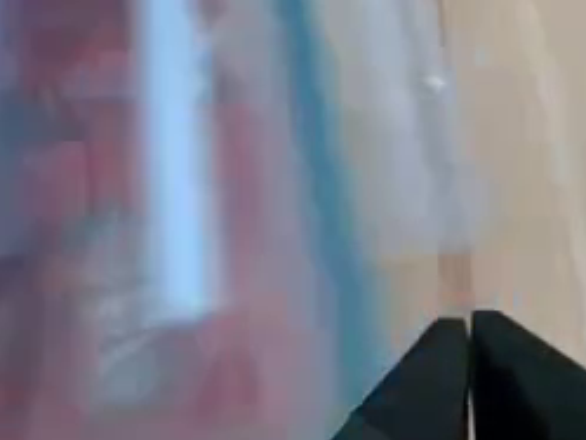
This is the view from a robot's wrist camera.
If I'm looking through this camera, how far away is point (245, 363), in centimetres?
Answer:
21.9 centimetres.
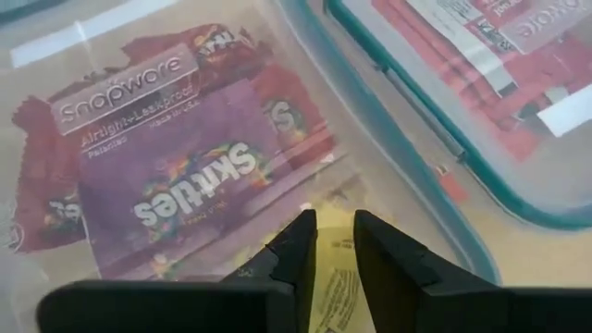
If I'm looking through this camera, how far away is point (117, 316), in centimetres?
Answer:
3.9 centimetres.
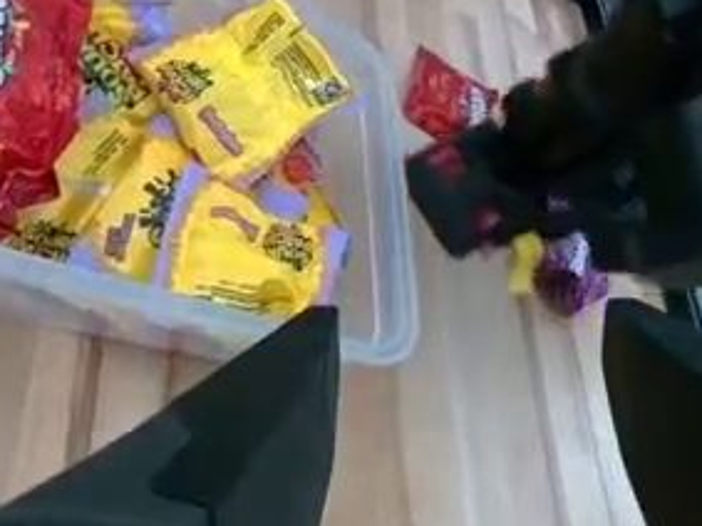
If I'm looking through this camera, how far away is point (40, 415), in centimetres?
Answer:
30.1 centimetres.
